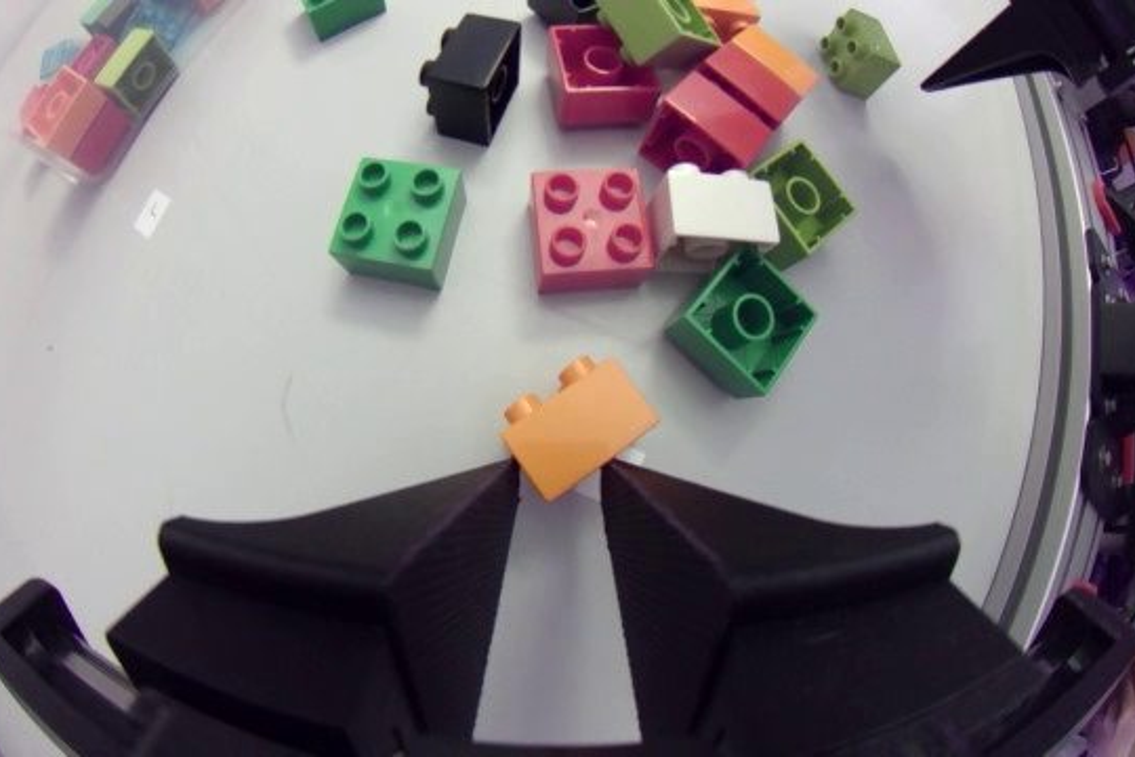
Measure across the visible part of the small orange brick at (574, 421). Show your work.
Actual size ≈ 3.1 cm
Edges: (518, 463), (630, 381)
Size in pixels = √((630 − 518)² + (463 − 381)²) = 139 px
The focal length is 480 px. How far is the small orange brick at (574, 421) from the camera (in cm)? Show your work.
Distance = focal length × actual size / size in pixels = 480 × 3.1 / 139 = 10.7 cm
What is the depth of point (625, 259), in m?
0.13
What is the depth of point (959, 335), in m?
0.16
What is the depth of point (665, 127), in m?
0.14
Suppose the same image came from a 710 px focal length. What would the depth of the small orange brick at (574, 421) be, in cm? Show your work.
Distance = focal length × actual size / size in pixels = 710 × 3.1 / 139 = 15.8 cm
